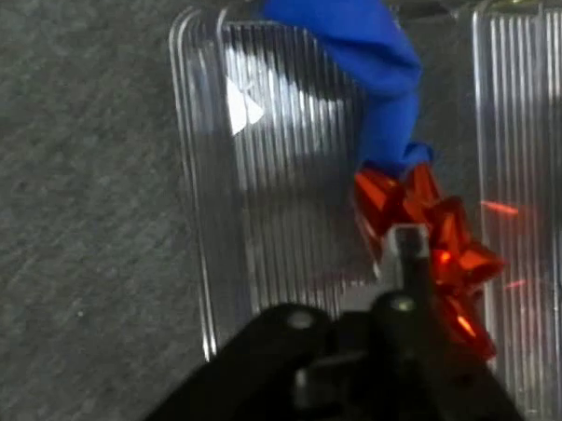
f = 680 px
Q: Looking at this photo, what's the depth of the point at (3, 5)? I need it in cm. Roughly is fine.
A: 19 cm.
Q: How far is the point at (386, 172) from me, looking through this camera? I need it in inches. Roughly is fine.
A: 8 in.
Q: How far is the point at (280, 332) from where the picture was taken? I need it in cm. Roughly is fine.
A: 12 cm.
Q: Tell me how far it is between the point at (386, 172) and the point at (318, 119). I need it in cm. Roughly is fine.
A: 3 cm.
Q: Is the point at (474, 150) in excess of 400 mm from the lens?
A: No.
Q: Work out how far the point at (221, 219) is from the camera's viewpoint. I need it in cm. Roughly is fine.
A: 22 cm.
